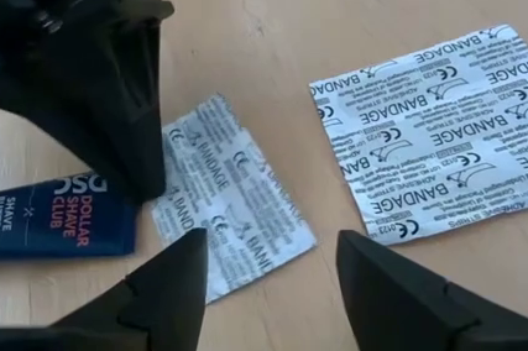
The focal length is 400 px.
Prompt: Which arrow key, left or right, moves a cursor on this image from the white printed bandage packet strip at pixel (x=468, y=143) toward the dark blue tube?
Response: left

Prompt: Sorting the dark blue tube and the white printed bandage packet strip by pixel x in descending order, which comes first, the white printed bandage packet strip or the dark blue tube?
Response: the white printed bandage packet strip

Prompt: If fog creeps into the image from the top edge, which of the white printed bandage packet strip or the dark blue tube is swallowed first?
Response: the white printed bandage packet strip

